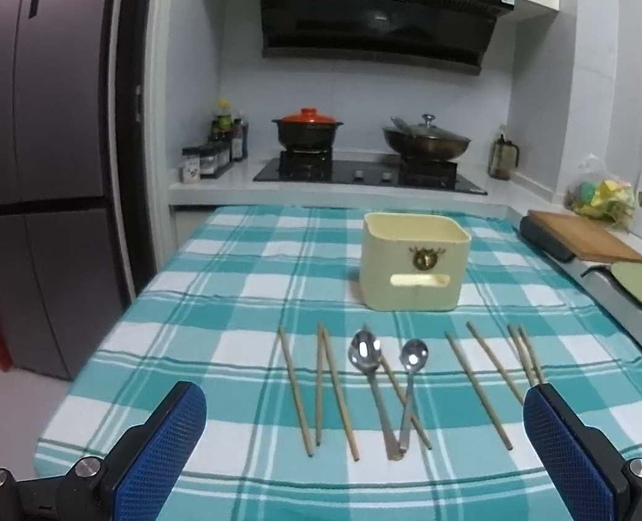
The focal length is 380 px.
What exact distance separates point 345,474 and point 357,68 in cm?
149.0

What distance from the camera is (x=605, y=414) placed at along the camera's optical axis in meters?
0.352

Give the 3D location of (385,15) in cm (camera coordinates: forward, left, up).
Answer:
(117.2, -20.9, 90.3)

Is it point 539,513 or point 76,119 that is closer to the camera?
point 539,513

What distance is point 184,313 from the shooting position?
568mm

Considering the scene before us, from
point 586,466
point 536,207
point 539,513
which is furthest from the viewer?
point 536,207

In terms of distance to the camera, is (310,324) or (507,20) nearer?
(310,324)

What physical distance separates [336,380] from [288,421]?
0.086 meters

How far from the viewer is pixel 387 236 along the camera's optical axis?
664 mm

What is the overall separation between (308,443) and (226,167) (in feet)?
3.706

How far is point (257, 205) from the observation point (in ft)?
3.523

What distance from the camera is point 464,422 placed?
14.66 inches

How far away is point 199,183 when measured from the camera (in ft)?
3.699

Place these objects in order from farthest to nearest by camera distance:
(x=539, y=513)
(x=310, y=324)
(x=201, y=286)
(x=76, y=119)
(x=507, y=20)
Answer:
1. (x=507, y=20)
2. (x=76, y=119)
3. (x=201, y=286)
4. (x=310, y=324)
5. (x=539, y=513)

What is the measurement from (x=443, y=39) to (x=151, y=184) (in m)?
1.148

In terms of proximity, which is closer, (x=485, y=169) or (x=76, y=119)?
(x=76, y=119)

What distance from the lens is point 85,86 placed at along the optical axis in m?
0.878

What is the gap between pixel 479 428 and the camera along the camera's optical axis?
36.2 cm

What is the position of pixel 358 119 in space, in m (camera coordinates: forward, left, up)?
(1.515, -0.146, 0.591)

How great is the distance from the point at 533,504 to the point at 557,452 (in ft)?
0.947

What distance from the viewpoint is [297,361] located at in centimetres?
47.6

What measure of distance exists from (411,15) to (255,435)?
55.21 inches

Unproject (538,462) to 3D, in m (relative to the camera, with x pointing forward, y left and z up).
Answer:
(0.304, -0.219, -0.209)
